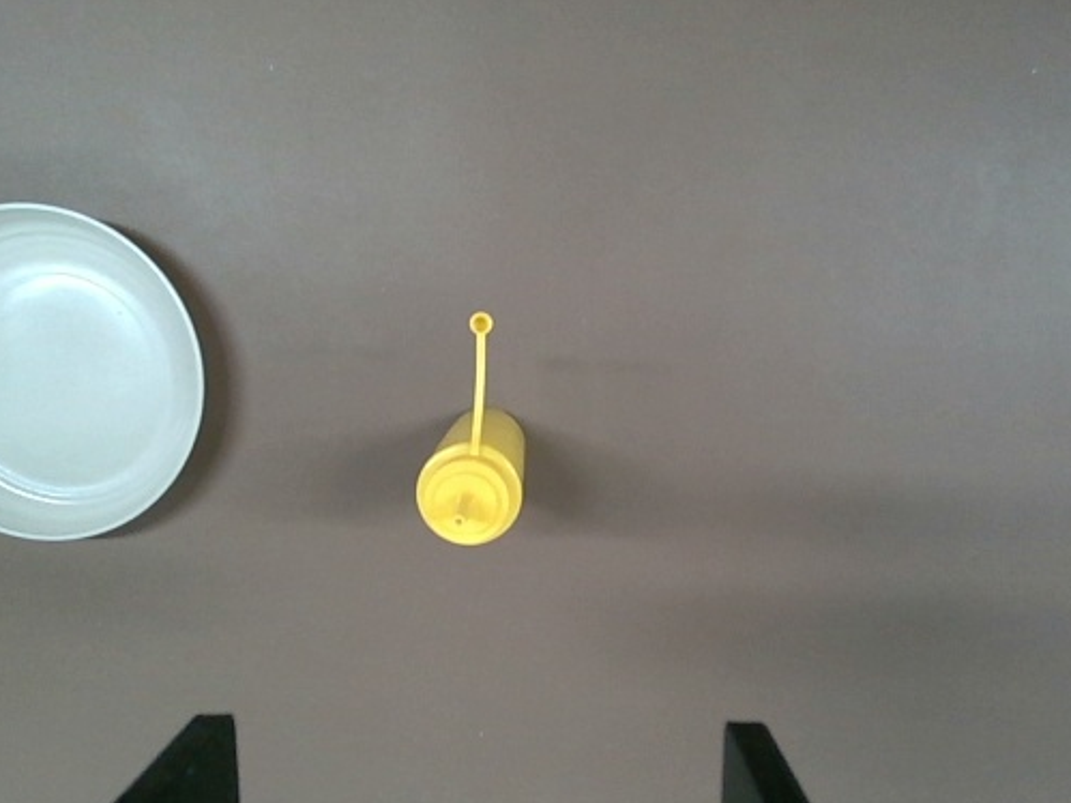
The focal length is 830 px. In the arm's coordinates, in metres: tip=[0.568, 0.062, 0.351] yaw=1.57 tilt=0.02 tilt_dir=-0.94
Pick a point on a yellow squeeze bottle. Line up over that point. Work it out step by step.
Yellow squeeze bottle: pixel (473, 475)
Spot straight below the gripper: (522, 508)
Offset right in the image ≈ -0.020 m
Offset up in the image ≈ 0.017 m
Image right, in the arm's axes = (cos(yaw), sin(yaw)) = (cos(1.57), sin(1.57)) = (0.001, 1.000)
Image up, in the arm's axes = (-sin(yaw), cos(yaw)) = (-1.000, 0.001)
Move = offset right × image right + offset up × image up = -0.020 × (0.001, 1.000) + 0.017 × (-1.000, 0.001) = (-0.017, -0.020) m
Goal = tip + move = (0.568, 0.062) + (-0.017, -0.020) = (0.551, 0.042) m
Length of the move = √((-0.017)² + (-0.020)²) = 0.026 m
Lined up to begin with (within 0.02 m)? 0.026 ≥ 0.02, so no
